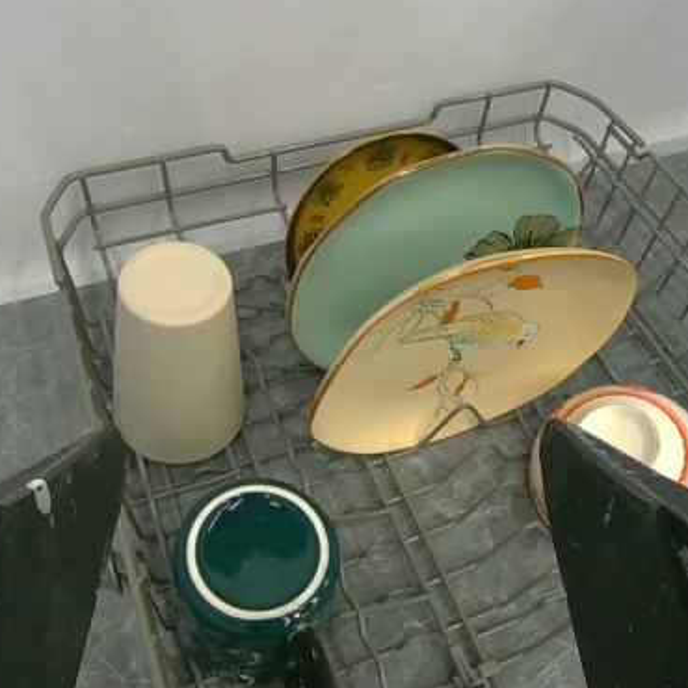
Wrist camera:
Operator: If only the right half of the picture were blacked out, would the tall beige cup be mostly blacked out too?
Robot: No
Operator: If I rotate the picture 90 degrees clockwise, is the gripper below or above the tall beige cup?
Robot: Below
